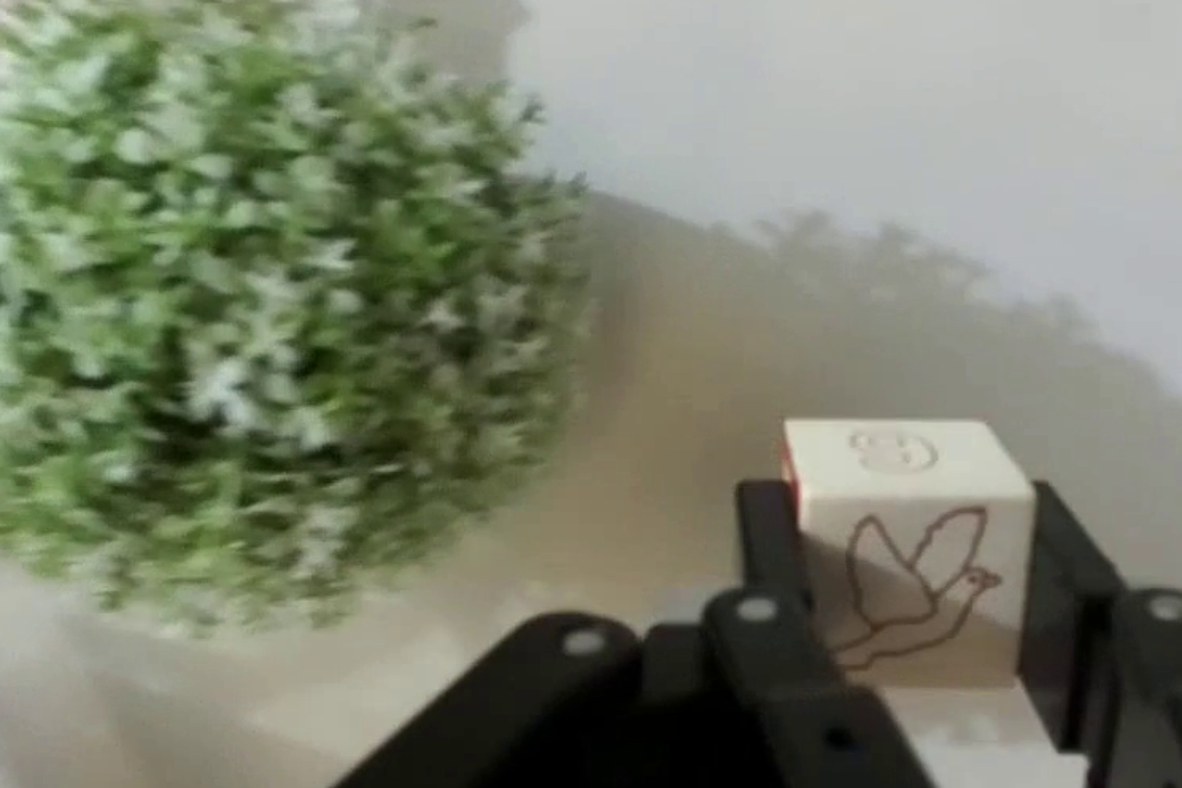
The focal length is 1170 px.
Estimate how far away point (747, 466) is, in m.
0.304
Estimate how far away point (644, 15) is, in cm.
28.6
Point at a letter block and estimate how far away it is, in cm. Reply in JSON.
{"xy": [912, 574], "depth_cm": 15.2}
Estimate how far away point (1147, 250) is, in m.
0.296
